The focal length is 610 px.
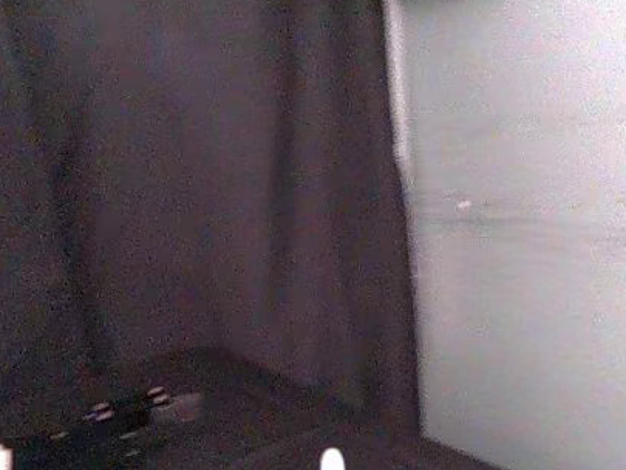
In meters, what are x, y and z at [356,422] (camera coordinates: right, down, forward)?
(0.045, 0.197, 0.625)

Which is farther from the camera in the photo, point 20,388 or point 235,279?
point 235,279

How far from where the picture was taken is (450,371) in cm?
93.9

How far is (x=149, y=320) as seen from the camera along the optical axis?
0.869 m

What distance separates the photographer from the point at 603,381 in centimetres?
75.7

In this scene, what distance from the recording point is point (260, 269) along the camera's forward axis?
2.991 ft

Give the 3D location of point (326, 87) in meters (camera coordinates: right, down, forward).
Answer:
(0.019, -0.208, 0.887)

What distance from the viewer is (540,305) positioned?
2.644 feet

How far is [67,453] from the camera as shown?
0.370m

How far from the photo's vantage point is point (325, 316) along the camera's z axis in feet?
3.114

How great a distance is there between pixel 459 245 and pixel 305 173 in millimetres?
246

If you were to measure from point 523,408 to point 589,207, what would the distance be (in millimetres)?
303

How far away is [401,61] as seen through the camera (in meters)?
0.906

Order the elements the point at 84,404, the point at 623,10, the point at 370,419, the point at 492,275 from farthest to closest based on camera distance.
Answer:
the point at 492,275, the point at 84,404, the point at 623,10, the point at 370,419

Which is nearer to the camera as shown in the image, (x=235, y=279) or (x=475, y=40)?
(x=475, y=40)

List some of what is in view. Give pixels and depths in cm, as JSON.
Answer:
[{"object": "dark curtain", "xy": [110, 149], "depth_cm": 80.3}]

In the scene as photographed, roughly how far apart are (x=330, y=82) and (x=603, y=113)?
36.1 centimetres

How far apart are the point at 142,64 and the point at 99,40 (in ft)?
0.192
